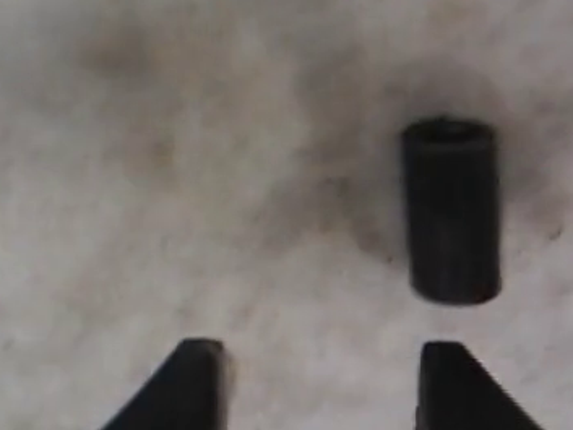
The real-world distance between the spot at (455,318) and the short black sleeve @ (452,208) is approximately 33 mm.
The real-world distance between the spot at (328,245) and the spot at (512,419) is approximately 69 mm.
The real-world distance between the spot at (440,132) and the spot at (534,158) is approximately 24 mm.
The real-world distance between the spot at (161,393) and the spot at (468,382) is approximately 38 mm.
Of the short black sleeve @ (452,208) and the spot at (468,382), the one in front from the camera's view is the spot at (468,382).
